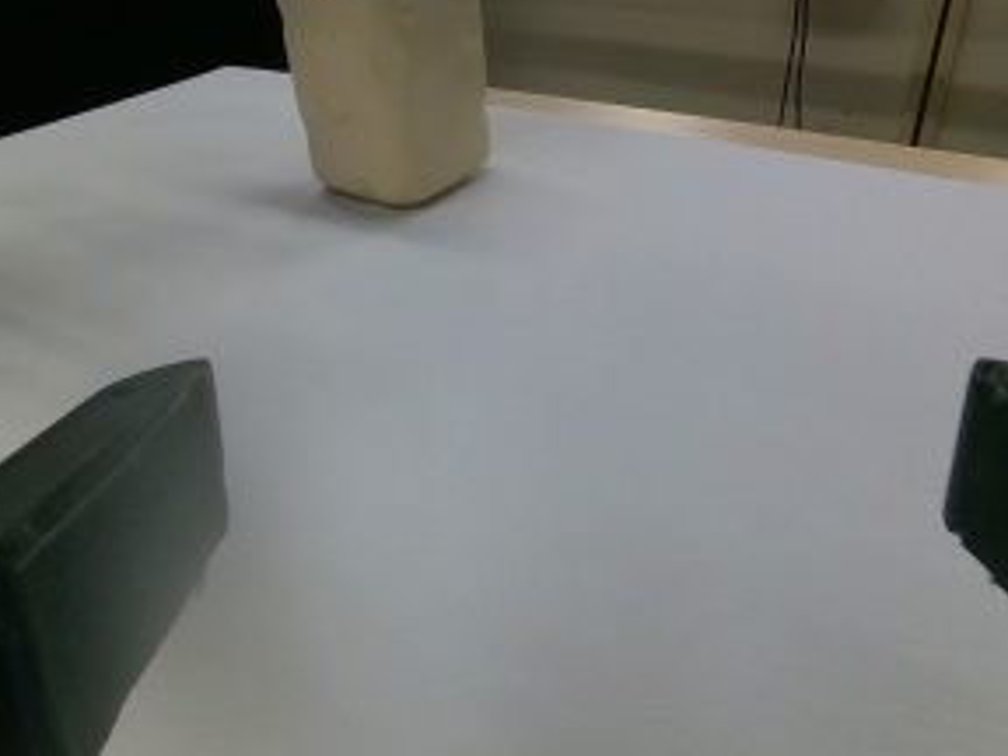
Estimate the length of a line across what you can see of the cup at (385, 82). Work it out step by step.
Physical span ≈ 9.8 cm
Opposite edges: (294, 92), (486, 73)
Span in the image = √((486 - 294)² + (92 - 73)²) = 193 px
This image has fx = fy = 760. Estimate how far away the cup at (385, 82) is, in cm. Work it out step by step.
Distance from the camera = focal length · physical span / span in the image = 760 · 9.8 / 193 = 38.6 cm
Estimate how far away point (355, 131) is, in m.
0.378
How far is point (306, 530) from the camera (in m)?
0.216
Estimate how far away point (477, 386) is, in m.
0.267
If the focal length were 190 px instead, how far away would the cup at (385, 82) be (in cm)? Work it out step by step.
Distance from the camera = focal length · physical span / span in the image = 190 · 9.8 / 193 = 9.6 cm
